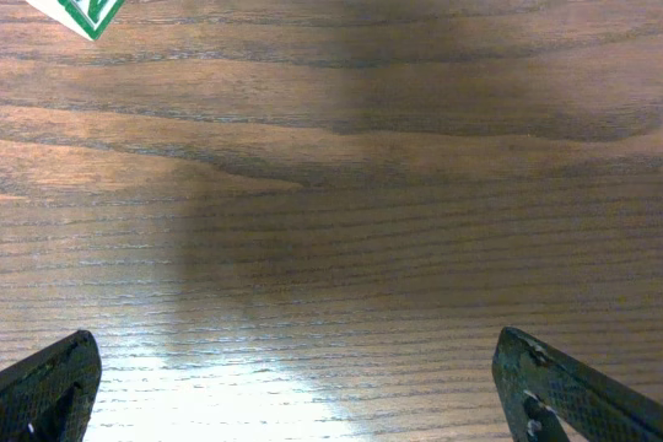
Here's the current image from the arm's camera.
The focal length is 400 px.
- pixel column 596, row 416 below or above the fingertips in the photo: Below
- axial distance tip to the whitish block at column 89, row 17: 0.092 m
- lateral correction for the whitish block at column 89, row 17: Left
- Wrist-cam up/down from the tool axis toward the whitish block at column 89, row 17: Up
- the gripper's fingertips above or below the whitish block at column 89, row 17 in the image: Below
